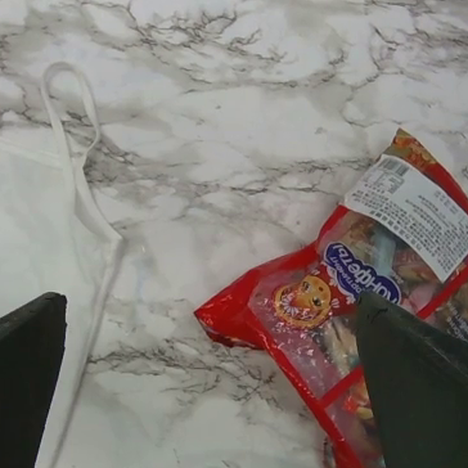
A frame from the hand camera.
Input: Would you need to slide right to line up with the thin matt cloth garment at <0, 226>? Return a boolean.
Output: false
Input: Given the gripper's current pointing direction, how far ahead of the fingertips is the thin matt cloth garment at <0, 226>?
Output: 181mm
